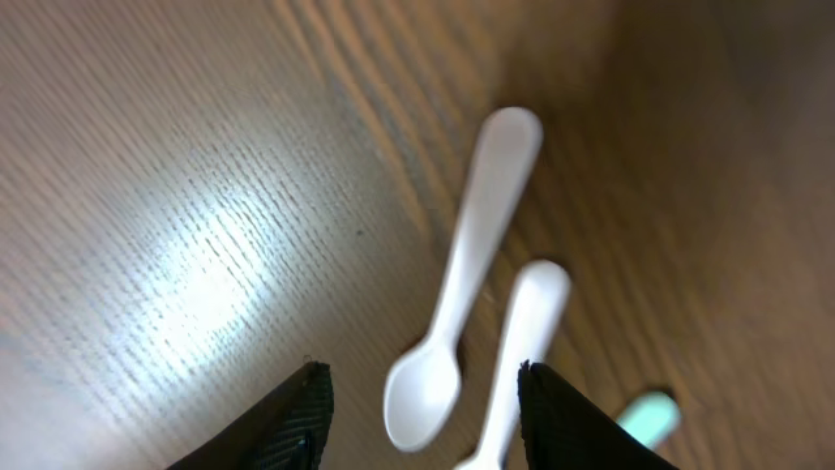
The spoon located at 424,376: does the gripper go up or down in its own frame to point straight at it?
down
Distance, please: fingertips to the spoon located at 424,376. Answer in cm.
around 11.2cm
